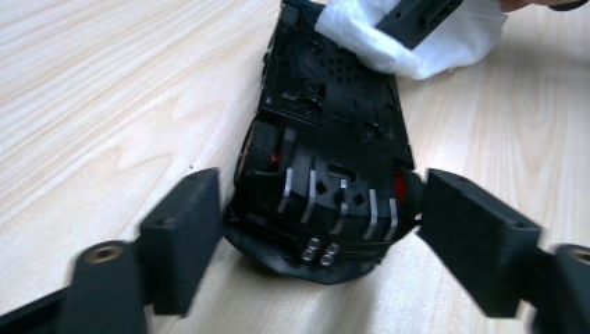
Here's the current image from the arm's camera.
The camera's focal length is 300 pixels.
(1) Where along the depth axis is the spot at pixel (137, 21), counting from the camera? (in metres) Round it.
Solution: I'd estimate 0.19 m.
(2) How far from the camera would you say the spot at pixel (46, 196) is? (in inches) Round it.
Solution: It's about 5 in away.
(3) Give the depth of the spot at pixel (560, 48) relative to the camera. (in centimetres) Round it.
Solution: Close to 25 cm.
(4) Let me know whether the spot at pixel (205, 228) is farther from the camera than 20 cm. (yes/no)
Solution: no
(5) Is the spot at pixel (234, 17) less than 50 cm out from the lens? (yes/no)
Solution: yes
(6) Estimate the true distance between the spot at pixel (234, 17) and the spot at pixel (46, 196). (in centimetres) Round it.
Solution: 16 cm
